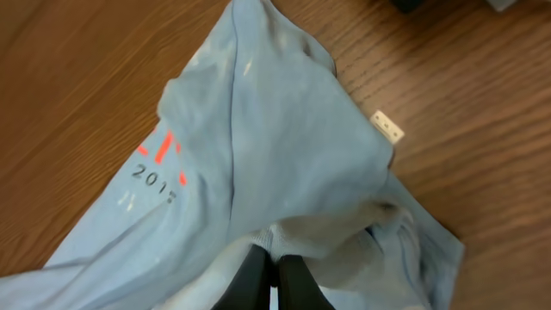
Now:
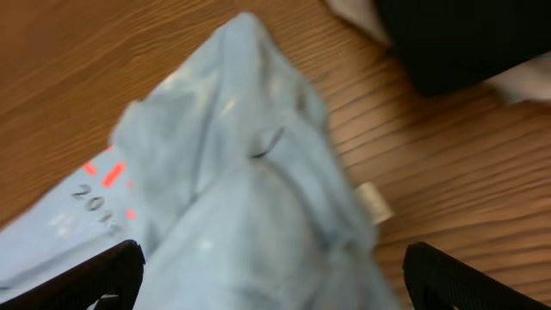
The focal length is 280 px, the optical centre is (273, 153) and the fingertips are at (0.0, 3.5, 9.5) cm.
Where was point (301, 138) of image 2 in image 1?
[313, 77]
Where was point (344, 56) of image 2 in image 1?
[341, 6]
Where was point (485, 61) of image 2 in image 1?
out of view
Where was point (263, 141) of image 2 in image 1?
[280, 88]
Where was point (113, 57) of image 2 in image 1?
[143, 53]
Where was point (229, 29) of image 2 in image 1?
[237, 2]
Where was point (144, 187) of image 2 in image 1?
[189, 147]
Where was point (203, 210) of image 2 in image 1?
[243, 153]
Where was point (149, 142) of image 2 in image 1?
[187, 108]
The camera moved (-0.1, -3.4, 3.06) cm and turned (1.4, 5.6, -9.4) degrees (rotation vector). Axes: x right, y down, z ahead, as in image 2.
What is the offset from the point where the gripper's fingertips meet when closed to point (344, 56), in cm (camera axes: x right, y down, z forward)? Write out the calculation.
Match in image 1: (341, 6)
Lens distortion: small
With the camera's turn undone = (341, 6) rotated by (-1.4, -5.6, 9.4) degrees = (334, 28)
Parallax in y = 28 − 56 = -28 px
Pixels from centre = 28 − 153 = -125 px
Depth = (focal length × move down − pixels from centre × move ahead) ÷ parallax = (280 × (-3.4) − (-125) × 3.06) ÷ (-28) = (-952 − (-382.5)) ÷ (-28) = -569.5 ÷ (-28) = 20.3 cm
Right of the camera = (x − centre x) × depth ÷ focal length = (344 − 273) × 20.3 ÷ 280 = 5.1 cm
Down from the camera = (y − centre y) × depth ÷ focal length = (56 − 153) × 20.3 ÷ 280 = -7.0 cm
From the fingertips = (right, down, depth) − fingertips = (5.1, -7.0, 20.3) − (0.0, 3.5, 9.5) = (5.1, -10.5, 10.8) cm
Between the fingers? no
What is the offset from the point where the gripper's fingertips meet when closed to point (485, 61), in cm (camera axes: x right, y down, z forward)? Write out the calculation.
Match in image 1: out of view, so can't triangulate
Depth ≈ 10.3 cm
Right of the camera = (x − centre x) × depth ÷ focal length = (485 − 273) × 10.3 ÷ 280 = 7.8 cm
Down from the camera = (y − centre y) × depth ÷ focal length = (61 − 153) × 10.3 ÷ 280 = -3.4 cm
From the fingertips = (right, down, depth) − fingertips = (7.8, -3.4, 10.3) − (0.0, 3.5, 9.5) = (7.8, -6.9, 0.8) cm
Between the fingers? no
